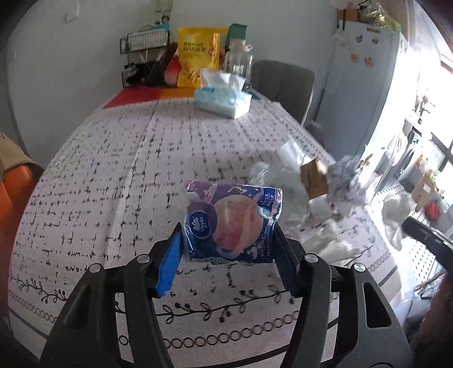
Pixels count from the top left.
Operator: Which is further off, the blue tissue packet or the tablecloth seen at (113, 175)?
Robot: The tablecloth.
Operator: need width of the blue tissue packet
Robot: 5.7 cm.
